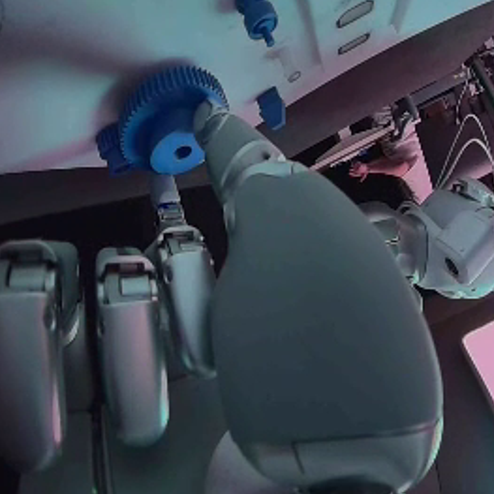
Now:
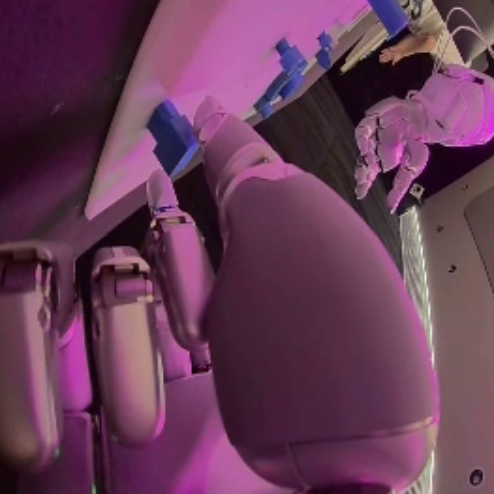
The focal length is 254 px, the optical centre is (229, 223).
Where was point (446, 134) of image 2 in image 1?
[456, 282]
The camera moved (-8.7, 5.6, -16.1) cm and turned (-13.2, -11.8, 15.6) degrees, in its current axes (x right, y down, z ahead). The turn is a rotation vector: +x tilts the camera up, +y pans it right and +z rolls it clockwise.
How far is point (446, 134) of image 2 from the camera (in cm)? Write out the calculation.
Same point in image 1: (456, 282)
Lens distortion: too large to triangulate
Depth by eye: about 28.8 cm
